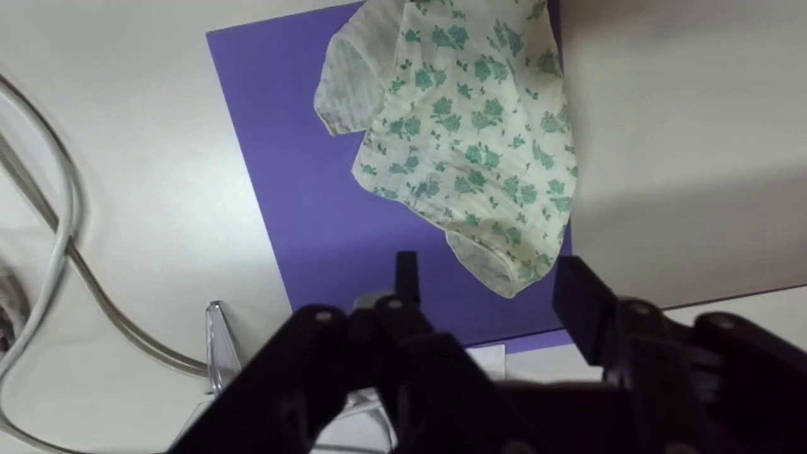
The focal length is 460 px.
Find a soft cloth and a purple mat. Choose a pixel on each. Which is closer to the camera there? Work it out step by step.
Soft cloth: pixel (470, 138), depth ≈ 33.8 cm
Purple mat: pixel (308, 190), depth ≈ 38.4 cm
Depths: 33.8 < 38.4
Answer: soft cloth
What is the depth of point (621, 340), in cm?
10.5
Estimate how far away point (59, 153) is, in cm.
36.7
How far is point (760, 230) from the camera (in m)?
0.407
